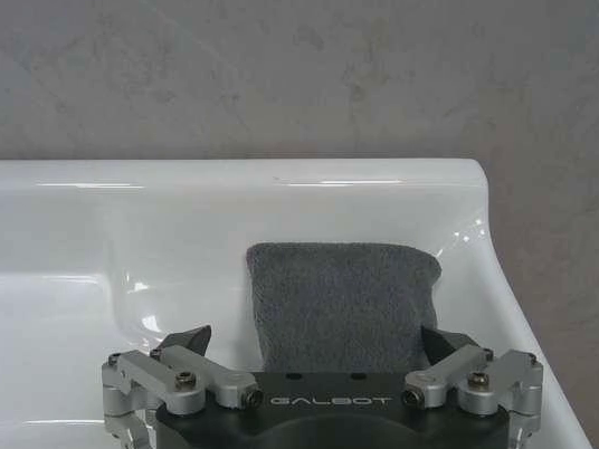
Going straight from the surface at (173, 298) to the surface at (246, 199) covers 7.3 centimeters.
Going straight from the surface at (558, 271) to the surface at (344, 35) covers 29.8 centimeters.
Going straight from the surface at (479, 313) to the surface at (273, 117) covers 15.4 centimeters.
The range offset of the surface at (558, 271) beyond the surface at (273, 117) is 14.1 centimeters.
